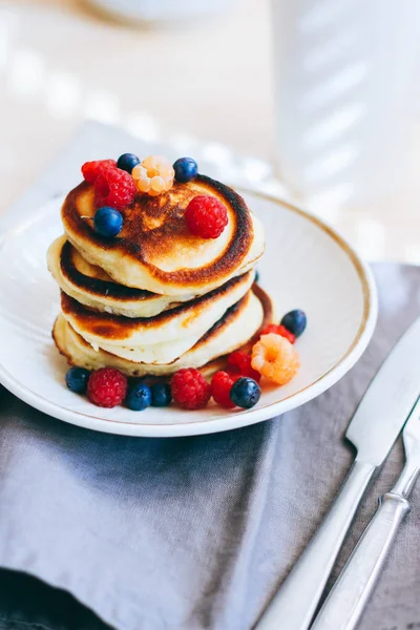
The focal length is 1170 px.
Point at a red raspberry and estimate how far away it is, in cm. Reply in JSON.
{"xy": [107, 387], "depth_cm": 52.1}
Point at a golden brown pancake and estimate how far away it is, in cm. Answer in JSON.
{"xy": [195, 357], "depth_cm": 54.3}
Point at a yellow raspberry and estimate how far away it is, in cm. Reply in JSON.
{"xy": [275, 358], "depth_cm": 53.4}
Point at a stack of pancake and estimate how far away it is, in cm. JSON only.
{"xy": [155, 282], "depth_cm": 51.1}
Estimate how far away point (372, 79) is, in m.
0.678
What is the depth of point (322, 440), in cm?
54.1
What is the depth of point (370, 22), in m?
0.648
